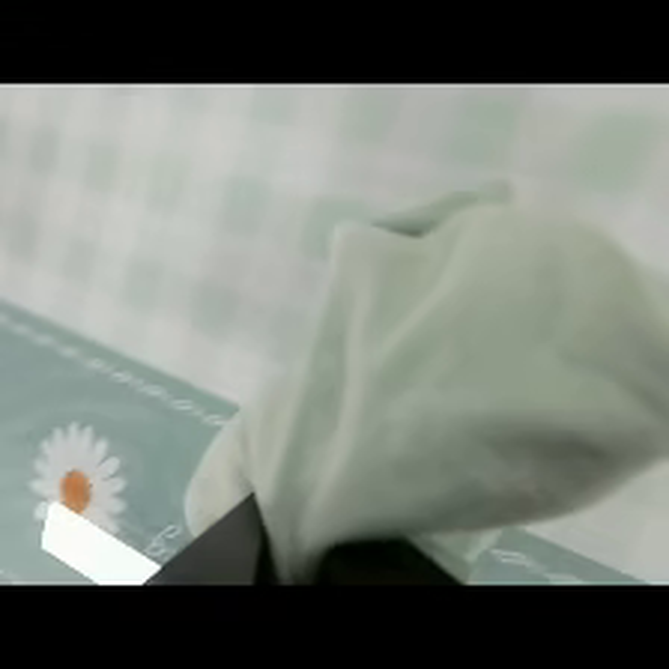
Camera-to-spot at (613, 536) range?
Roughly 39.9 cm from the viewpoint.

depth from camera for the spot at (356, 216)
The camera is 47.7 cm from the spot at (356, 216).

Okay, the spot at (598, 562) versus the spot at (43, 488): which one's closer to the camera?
The spot at (598, 562) is the nearer one.

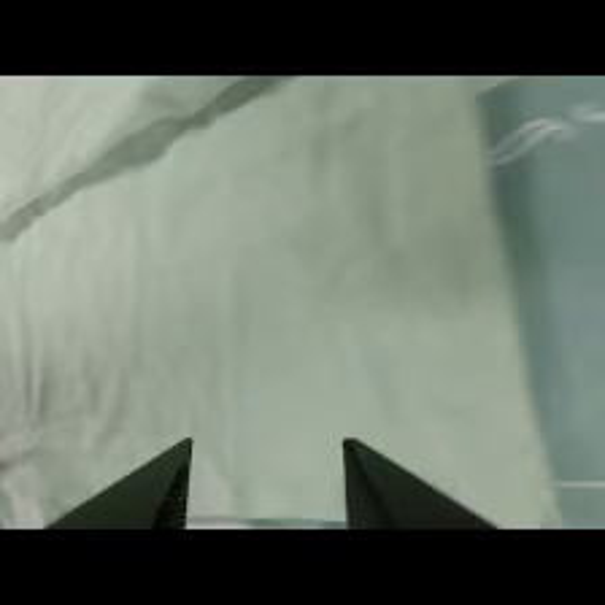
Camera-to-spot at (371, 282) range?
Roughly 25.2 cm from the viewpoint.

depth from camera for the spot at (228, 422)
The camera is 34.2 cm from the spot at (228, 422).

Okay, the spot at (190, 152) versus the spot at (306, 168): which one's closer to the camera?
The spot at (306, 168) is the nearer one.

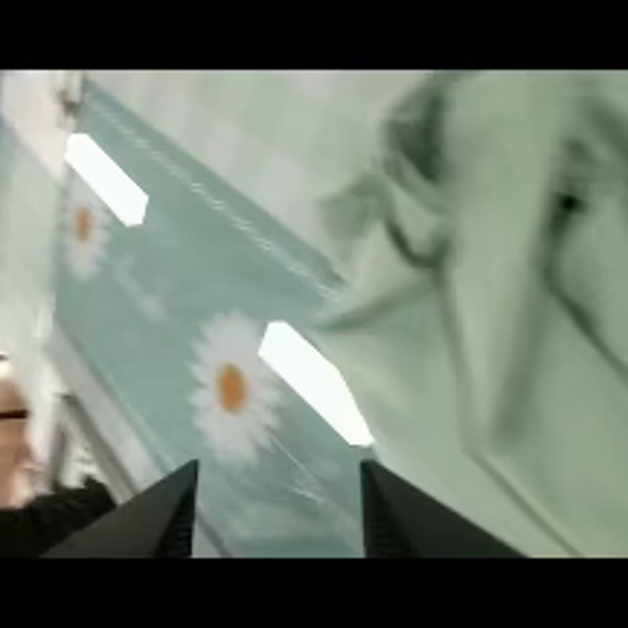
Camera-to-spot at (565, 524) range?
Roughly 31.2 cm from the viewpoint.

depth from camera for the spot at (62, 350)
The camera is 80.7 cm from the spot at (62, 350).

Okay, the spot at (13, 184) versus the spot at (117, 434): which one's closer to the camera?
The spot at (117, 434) is the nearer one.

